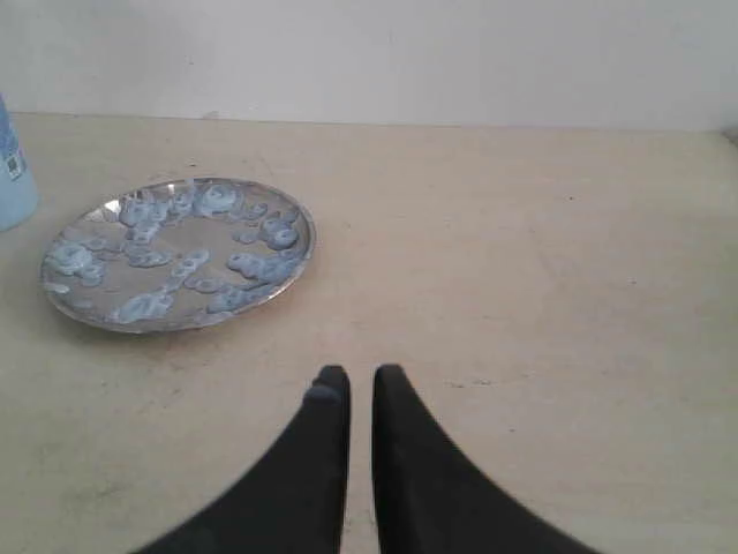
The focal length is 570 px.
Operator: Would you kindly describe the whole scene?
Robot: A round, shiny metal plate smeared with bluish-white foamy or creamy patches sits on a light wooden surface, with part of a light blue object visible at the left edge. Behind the surface is a pale, plain wall. Two dark gripper fingers reach in from the bottom, and much of the surface is bare.
Operator: Is the distance from the camera to point (341, 352) smaller than the distance from the camera to point (678, 43)? Return a boolean.
Robot: true
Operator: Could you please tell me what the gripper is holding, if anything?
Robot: Nothing; it's empty.
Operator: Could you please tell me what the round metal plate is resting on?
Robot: A light wooden surface.
